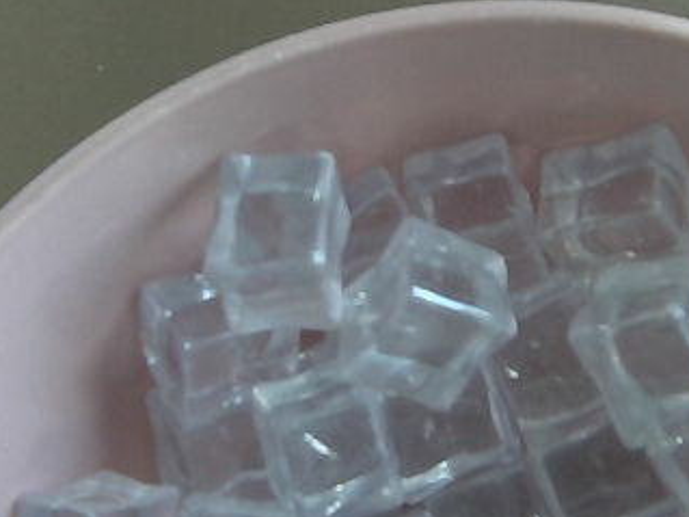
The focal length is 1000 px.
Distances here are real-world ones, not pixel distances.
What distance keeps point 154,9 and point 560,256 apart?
144 mm

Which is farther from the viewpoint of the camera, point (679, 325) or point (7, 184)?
point (7, 184)

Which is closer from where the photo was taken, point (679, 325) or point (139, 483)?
point (679, 325)

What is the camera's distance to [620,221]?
0.562ft

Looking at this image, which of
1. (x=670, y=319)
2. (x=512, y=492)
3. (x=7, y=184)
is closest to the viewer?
(x=670, y=319)

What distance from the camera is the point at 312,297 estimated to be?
174mm

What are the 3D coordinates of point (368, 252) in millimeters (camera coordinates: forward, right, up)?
(182, 4, 1)

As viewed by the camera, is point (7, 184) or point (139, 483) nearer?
point (139, 483)

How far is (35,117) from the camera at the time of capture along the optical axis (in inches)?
10.41

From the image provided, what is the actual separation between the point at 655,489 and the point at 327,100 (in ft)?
0.291

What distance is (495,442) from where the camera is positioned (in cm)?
18.0

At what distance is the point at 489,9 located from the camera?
0.151 metres

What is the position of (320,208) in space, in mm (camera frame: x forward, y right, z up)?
(173, -4, 9)

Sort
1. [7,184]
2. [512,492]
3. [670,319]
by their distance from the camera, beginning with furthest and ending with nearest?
[7,184]
[512,492]
[670,319]

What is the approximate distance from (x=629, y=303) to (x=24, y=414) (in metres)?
0.104

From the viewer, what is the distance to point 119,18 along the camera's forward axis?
0.269 m

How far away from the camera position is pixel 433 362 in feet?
0.571

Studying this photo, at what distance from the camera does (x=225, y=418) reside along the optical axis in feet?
0.603

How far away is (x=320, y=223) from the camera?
17.3cm

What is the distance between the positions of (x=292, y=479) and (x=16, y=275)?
0.059 meters

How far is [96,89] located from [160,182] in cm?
10.9

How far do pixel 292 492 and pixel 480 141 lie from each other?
2.79 inches

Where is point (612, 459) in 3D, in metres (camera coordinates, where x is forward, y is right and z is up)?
(0.176, 0.048, -0.036)
